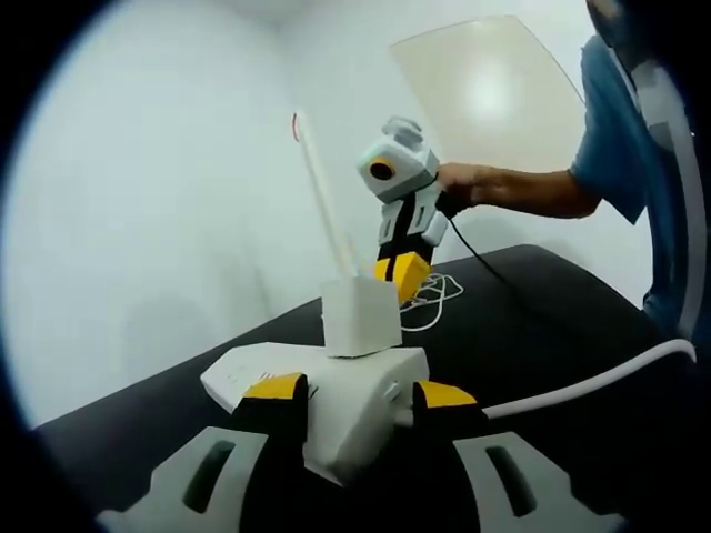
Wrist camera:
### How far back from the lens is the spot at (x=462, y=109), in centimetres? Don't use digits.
Fifty-five centimetres

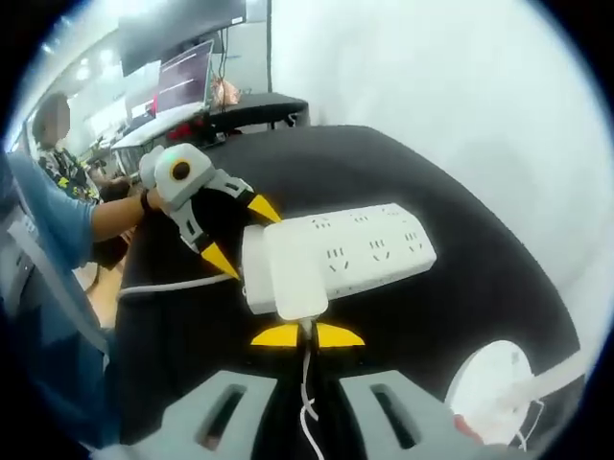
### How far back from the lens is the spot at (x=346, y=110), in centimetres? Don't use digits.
Eighty-one centimetres

